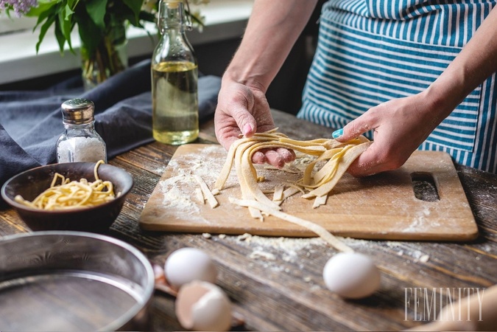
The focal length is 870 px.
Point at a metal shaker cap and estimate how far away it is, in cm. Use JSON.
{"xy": [78, 111], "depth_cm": 109.9}
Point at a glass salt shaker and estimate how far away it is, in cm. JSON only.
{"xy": [79, 133], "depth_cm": 113.8}
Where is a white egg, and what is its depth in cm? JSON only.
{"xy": [351, 275], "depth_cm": 90.4}
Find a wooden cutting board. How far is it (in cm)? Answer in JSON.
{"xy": [339, 209], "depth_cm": 109.0}
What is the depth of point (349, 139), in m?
1.185
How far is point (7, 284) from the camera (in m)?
0.919
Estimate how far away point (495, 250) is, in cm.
101.5
